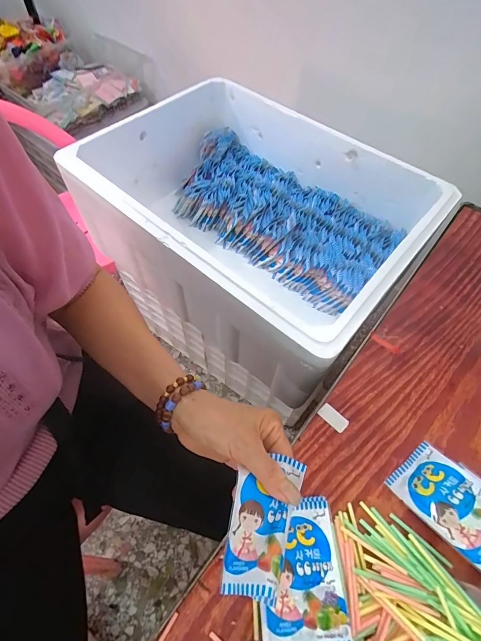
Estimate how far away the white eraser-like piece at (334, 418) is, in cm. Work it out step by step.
Opposite edges: (320, 407), (345, 429)
Physical span ~ 3.7 cm
Span in the image = sqrt((345 - 320)**2 + (429 - 407)**2) = 33 px
Focal length ~ 330 px
Distance from the camera = focal length * physical span / span in the image = 330 * 3.7 / 33 = 37.0 cm
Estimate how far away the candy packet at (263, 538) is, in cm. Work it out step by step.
Opposite edges: (277, 453), (243, 596)
Physical span ~ 11.3 cm
Span in the image = sqrt((277 - 243)**2 + (596 - 453)**2) = 147 px
Distance from the camera = focal length * physical span / span in the image = 330 * 11.3 / 147 = 25.4 cm
